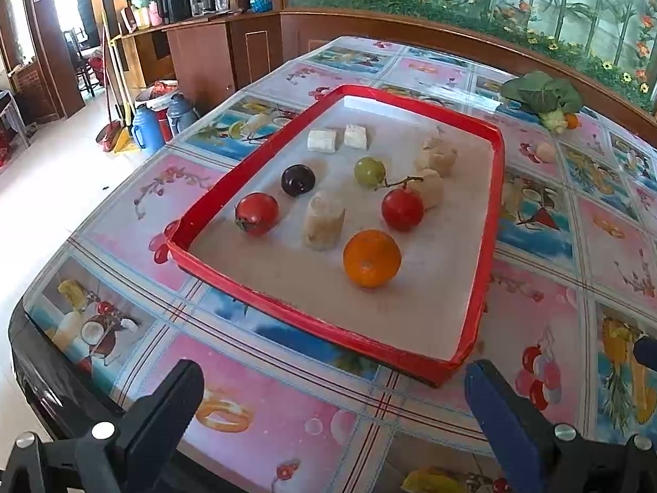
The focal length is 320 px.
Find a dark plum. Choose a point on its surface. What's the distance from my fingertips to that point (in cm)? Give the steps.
Where the fingertips would meet: pixel (332, 353), depth ~ 13.1 cm
Dark plum: pixel (298, 180), depth ~ 24.8 cm
Forward = object depth - fingertip depth = 24.8 - 13.1 = 11.7 cm
Right of the fingertips ~ -2.7 cm
Down from the fingertips ~ -10.5 cm
Straight-line distance = sqrt(forward**2 + right**2 + down**2) = sqrt(11.7**2 + (-2.7)**2 + (-10.5)**2) = 16.0 cm
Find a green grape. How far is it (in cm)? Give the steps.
Pixel: (370, 171)
Edge pixels: (353, 173), (385, 173)
Apparent span = 385 - 353 = 32 px
Real span ~ 2.7 cm
Distance from the camera = focal length * real span / apparent span = 320 * 2.7 / 32 = 27.0 cm
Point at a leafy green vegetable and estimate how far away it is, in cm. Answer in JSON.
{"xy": [542, 94], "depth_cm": 36.4}
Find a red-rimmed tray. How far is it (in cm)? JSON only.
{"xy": [489, 244], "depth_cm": 20.2}
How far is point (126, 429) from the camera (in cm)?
6.3
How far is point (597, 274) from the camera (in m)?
0.223
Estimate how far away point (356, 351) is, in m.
0.172
